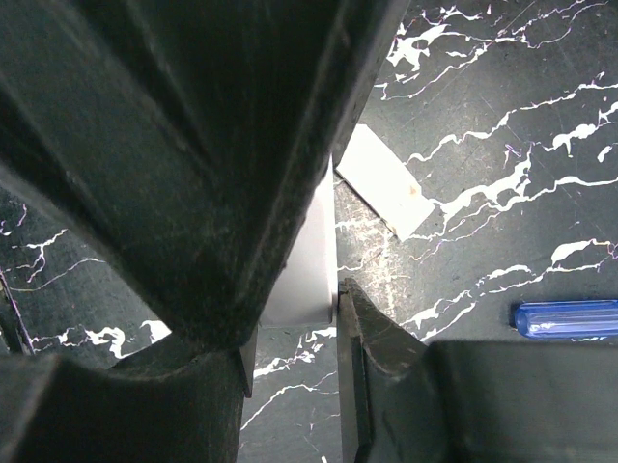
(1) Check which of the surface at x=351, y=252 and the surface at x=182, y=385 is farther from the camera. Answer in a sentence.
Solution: Of the surface at x=351, y=252 and the surface at x=182, y=385, the one with the larger depth is the surface at x=351, y=252.
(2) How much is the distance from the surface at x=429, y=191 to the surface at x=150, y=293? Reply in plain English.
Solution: Straight-line distance, the surface at x=429, y=191 to the surface at x=150, y=293: 21.5 cm.
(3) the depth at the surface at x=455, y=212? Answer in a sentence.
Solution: The camera sees the surface at x=455, y=212 at a depth of 25.7 cm.
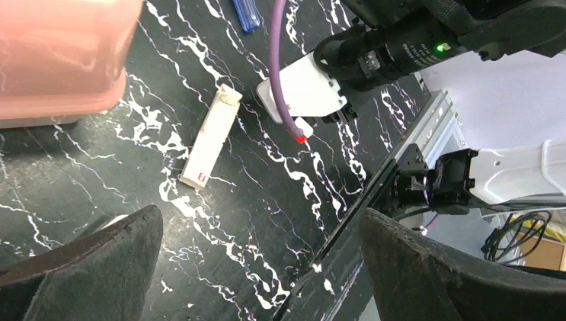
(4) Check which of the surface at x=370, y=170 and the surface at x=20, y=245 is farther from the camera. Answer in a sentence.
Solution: Of the surface at x=370, y=170 and the surface at x=20, y=245, the one with the larger depth is the surface at x=370, y=170.
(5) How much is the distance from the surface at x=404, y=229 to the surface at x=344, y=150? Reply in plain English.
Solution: Straight-line distance, the surface at x=404, y=229 to the surface at x=344, y=150: 41.5 cm.
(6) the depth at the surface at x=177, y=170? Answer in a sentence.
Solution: The camera sees the surface at x=177, y=170 at a depth of 34.9 cm.
